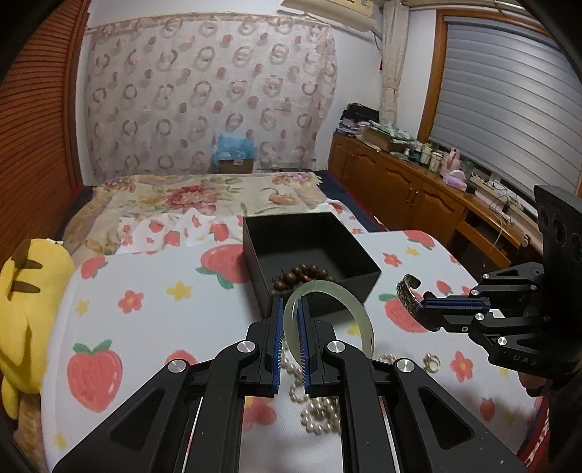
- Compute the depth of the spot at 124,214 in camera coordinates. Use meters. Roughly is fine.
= 0.77
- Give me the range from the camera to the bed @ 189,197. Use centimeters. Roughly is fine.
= 101
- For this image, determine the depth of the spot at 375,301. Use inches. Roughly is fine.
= 11
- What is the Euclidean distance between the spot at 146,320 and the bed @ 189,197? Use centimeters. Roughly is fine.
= 94
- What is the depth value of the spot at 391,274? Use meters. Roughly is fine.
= 0.32
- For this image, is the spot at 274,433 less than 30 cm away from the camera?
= yes
